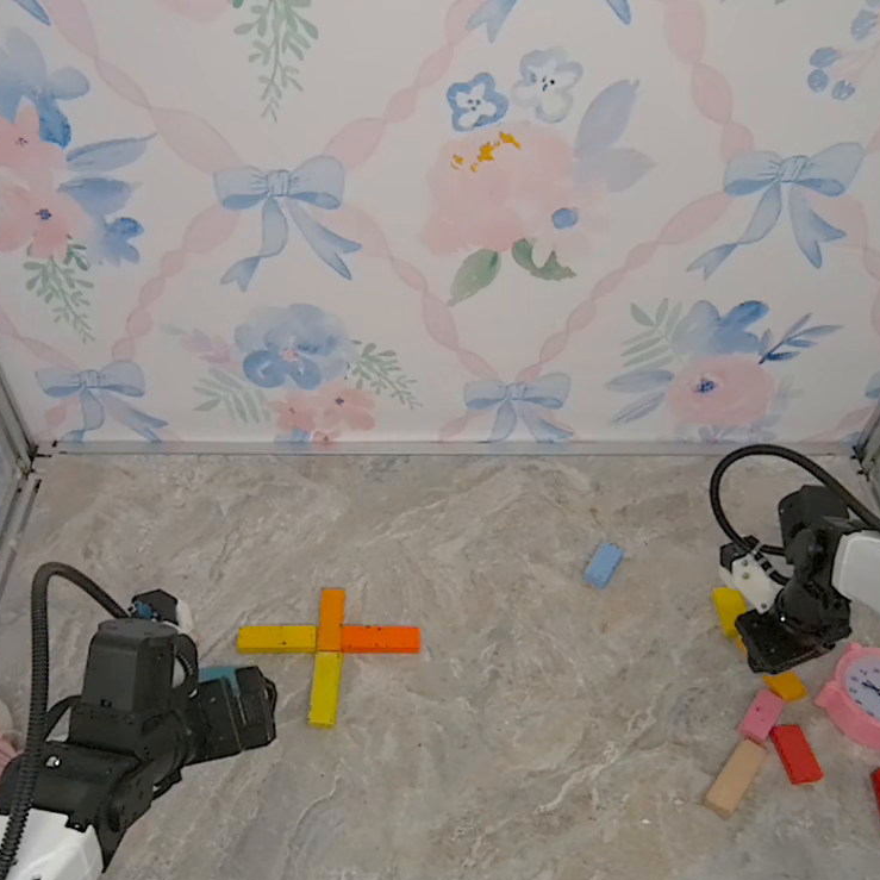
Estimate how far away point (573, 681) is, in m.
1.001
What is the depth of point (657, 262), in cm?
104.6
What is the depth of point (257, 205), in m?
0.996
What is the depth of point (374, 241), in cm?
102.7
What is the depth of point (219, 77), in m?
0.886
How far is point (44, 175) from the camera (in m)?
0.960
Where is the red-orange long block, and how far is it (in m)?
(355, 637), 1.026 m
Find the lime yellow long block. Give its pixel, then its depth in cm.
(326, 676), 99.7 cm
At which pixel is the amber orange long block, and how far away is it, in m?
(335, 616), 1.054 m
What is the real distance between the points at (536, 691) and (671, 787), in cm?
17.2
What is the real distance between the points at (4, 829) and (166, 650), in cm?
15.8
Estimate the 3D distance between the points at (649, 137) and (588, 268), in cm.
16.1
